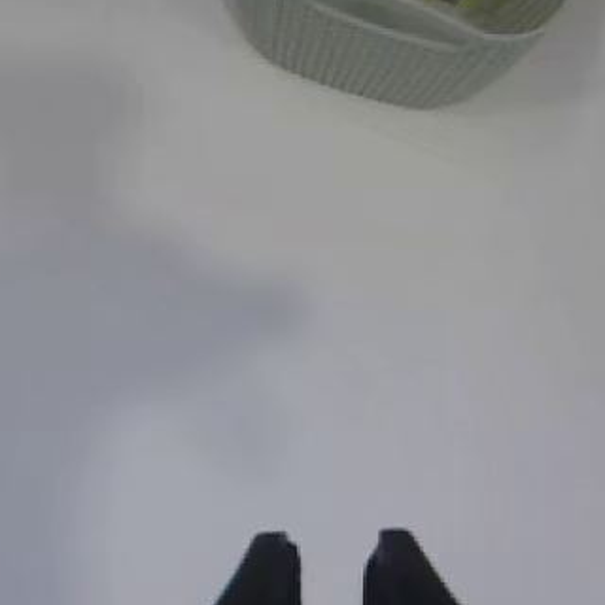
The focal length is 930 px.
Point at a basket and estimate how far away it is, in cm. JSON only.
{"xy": [377, 40], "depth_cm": 39.3}
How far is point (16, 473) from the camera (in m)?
0.40
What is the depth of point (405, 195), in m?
0.46
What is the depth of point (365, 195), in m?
0.46
